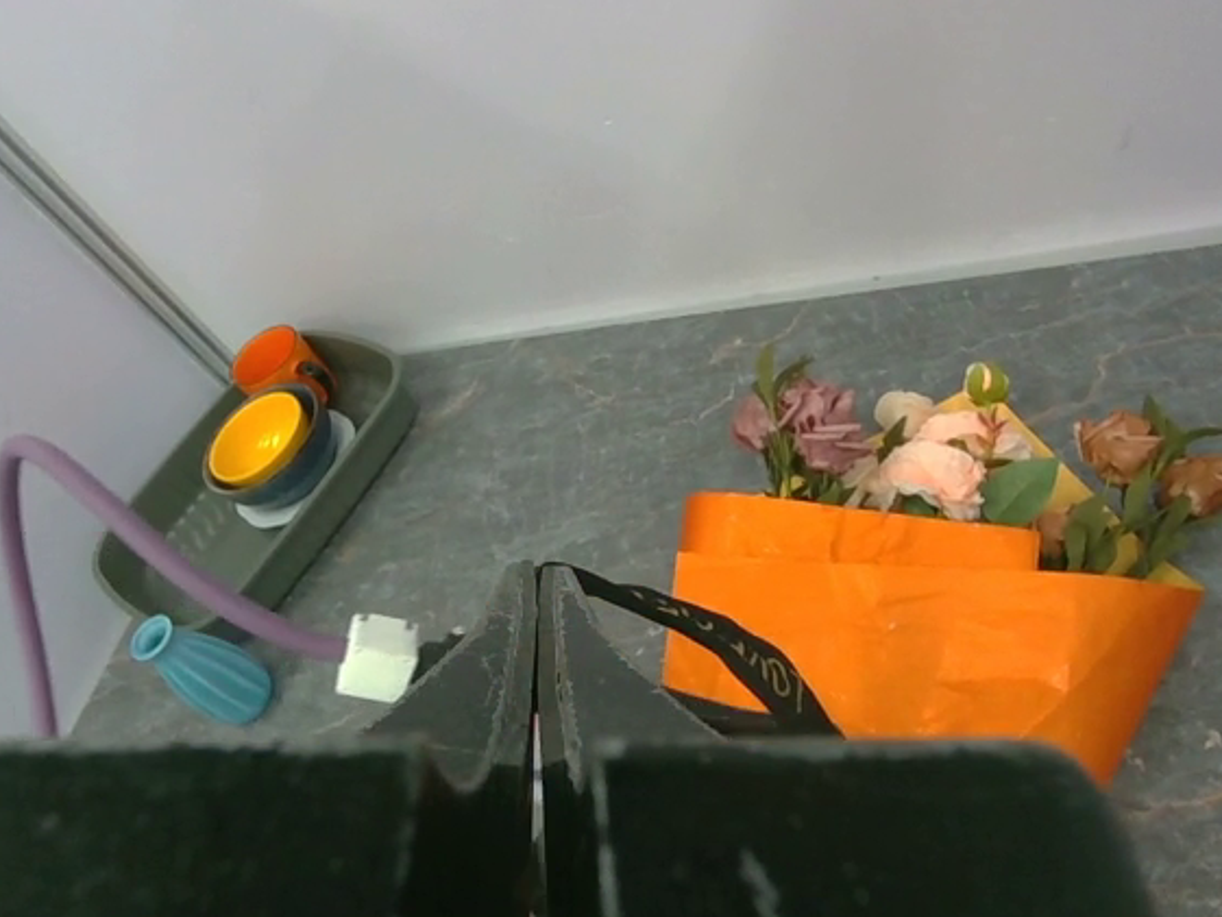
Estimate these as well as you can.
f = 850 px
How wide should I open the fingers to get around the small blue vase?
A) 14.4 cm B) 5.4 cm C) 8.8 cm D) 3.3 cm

B) 5.4 cm

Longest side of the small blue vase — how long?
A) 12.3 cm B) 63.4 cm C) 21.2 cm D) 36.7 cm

A) 12.3 cm

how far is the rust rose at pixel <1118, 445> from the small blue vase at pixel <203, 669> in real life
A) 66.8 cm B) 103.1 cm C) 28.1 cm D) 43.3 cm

A) 66.8 cm

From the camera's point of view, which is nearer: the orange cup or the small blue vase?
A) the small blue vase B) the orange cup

A) the small blue vase

